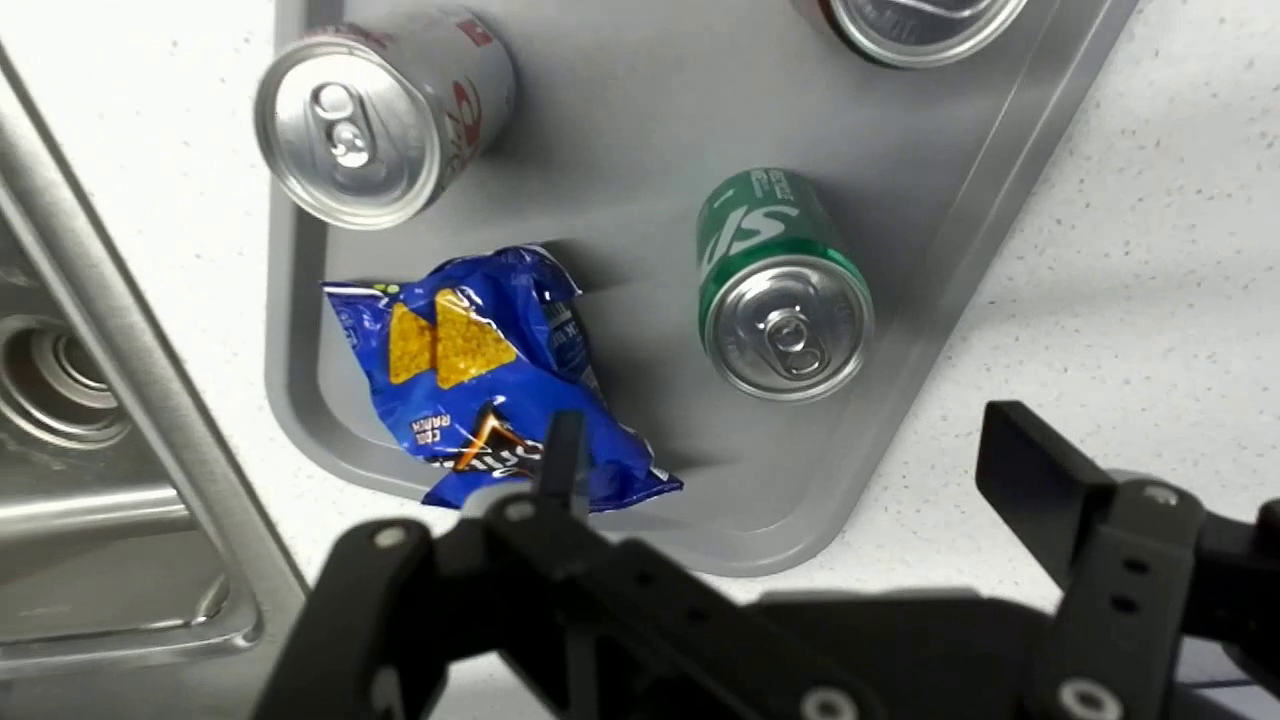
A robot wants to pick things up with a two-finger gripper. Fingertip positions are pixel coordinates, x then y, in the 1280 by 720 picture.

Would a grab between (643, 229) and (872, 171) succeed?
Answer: No

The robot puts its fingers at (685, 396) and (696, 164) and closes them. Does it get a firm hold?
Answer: No

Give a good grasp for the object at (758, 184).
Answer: [[672, 320], [888, 265]]

